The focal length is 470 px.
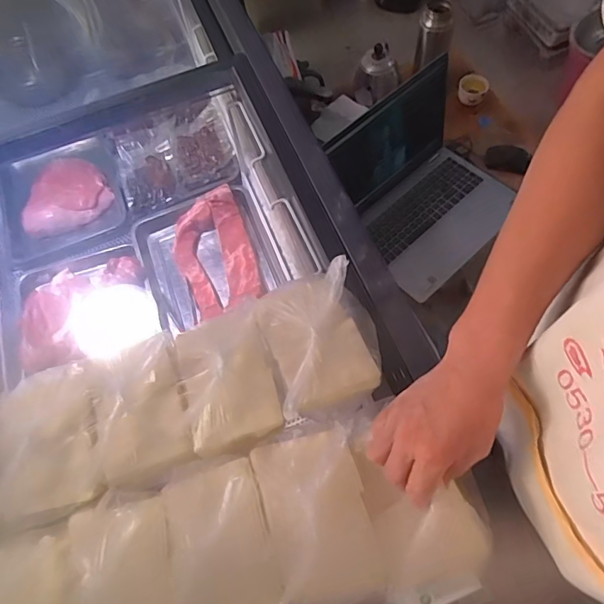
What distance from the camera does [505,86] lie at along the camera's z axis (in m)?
1.975

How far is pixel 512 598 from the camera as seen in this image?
1.556ft

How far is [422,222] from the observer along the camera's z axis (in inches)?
42.90

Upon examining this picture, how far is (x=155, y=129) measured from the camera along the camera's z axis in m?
1.249

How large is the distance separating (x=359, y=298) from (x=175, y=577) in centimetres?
37.2

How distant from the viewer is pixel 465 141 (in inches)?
47.24

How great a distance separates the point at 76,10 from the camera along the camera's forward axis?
1180 mm

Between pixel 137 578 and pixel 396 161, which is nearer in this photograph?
pixel 137 578

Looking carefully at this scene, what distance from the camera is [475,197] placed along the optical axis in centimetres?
110.8

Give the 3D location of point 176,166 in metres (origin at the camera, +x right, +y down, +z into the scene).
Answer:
(-0.311, -0.334, 1.150)

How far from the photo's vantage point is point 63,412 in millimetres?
552

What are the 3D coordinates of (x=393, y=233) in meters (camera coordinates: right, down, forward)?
(0.213, -0.159, 1.081)

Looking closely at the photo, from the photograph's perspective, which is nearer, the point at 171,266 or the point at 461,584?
the point at 461,584

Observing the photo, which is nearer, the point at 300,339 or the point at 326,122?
the point at 300,339

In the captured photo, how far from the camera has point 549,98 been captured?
1.889m

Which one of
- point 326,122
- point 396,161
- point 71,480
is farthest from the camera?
point 326,122

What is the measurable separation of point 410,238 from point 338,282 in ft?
1.759

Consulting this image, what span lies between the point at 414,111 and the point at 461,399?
80.6cm

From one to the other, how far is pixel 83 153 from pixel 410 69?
91.5 centimetres

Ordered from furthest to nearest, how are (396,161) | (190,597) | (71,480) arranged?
(396,161)
(71,480)
(190,597)

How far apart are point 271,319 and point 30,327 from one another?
0.670 metres

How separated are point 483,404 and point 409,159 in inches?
33.33

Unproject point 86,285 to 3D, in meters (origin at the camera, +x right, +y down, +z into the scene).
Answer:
(-0.508, -0.039, 1.098)
